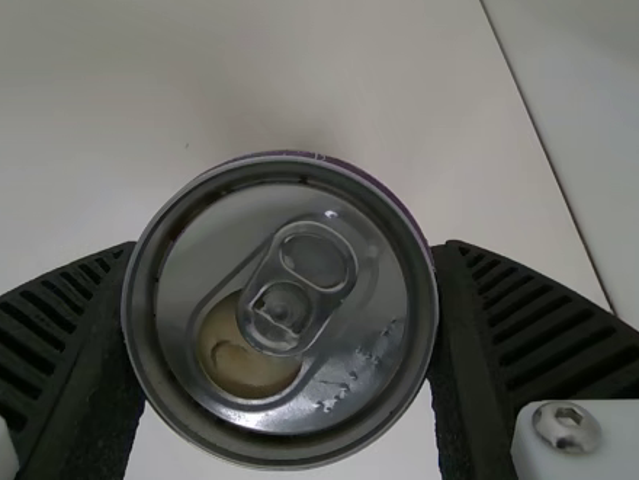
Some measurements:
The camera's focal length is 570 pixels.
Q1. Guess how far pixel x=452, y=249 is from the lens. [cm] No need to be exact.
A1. Approx. 11 centimetres.

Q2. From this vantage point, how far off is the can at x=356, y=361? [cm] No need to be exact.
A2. Approx. 10 centimetres.

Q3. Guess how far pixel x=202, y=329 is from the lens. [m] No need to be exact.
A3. Approx. 0.10 metres.

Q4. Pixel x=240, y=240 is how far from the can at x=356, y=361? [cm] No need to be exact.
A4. Approx. 3 centimetres.

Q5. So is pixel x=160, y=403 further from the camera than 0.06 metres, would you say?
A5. Yes.

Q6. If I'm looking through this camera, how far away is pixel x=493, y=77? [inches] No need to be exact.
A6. Approx. 10 inches.

